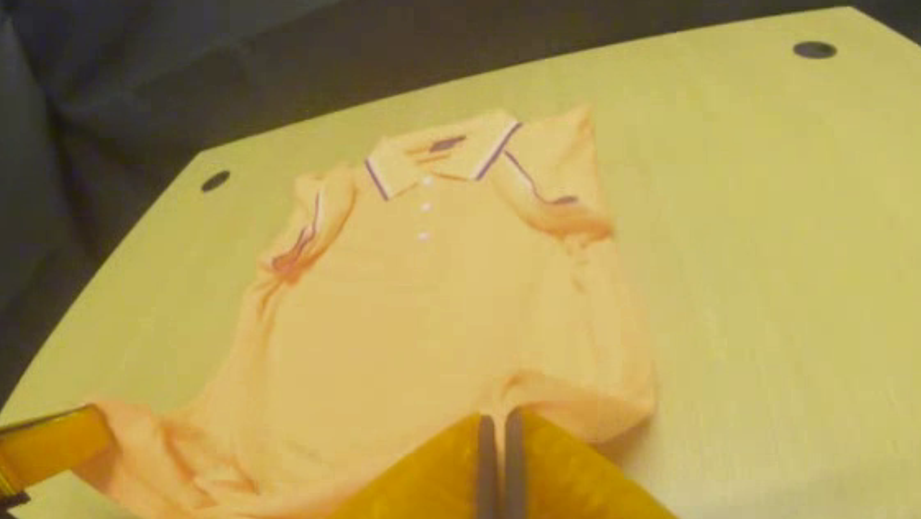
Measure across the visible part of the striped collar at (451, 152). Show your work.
Actual size ≈ 15.8 cm
Opposite edges: (369, 174), (512, 137)
Apparent size = √((512 - 369)² + (174 - 137)²) = 148 px
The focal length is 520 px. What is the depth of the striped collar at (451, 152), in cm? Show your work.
Depth = focal length · actual size / apparent size = 520 · 15.8 / 148 = 55.5 cm
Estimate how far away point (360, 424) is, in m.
0.29
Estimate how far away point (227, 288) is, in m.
0.45
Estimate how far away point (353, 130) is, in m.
0.67
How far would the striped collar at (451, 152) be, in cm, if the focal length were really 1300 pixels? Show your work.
Depth = focal length · actual size / apparent size = 1300 · 15.8 / 148 = 138.8 cm
